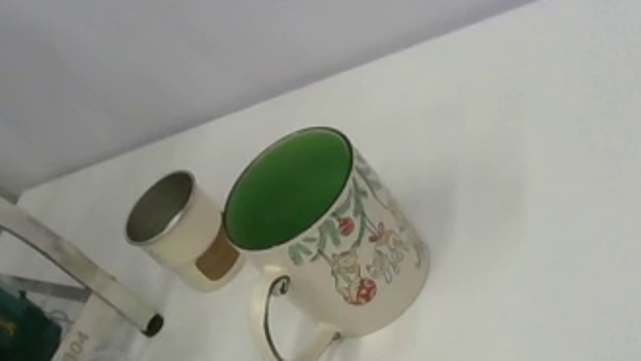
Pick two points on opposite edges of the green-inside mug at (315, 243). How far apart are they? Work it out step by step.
Actual span ≈ 14.4 cm
Edge pixels: (267, 149), (362, 334)
Span in pixels = sqrt((362 - 267)^2 + (334 - 149)^2) = 208 px
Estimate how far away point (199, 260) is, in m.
0.637
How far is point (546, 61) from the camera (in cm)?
57.6
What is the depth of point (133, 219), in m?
0.653
